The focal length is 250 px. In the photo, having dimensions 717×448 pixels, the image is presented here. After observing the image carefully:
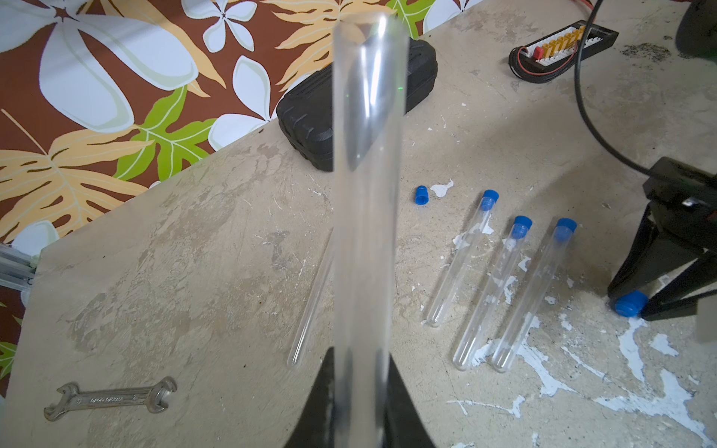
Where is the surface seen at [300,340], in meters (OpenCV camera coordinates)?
(-0.059, 0.115, 0.260)

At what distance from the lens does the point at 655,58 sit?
36.7 centimetres

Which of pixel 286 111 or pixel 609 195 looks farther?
pixel 286 111

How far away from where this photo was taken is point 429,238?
291mm

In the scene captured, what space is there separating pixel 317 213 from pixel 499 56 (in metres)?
0.42

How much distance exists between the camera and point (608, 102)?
342 mm

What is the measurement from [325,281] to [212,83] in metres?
0.37

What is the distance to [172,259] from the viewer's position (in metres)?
0.35

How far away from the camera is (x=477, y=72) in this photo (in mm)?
433

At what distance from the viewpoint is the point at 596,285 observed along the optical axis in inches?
9.17

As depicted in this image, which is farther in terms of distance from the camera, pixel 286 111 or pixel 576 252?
pixel 286 111

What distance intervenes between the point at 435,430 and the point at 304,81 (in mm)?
438

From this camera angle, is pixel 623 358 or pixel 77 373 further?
pixel 77 373

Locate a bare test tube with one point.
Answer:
[366, 194]

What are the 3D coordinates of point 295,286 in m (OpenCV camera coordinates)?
(-0.072, 0.072, 0.292)

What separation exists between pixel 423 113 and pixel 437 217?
18.8 cm

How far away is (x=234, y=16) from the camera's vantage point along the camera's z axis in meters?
0.38

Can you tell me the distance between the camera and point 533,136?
0.34 meters
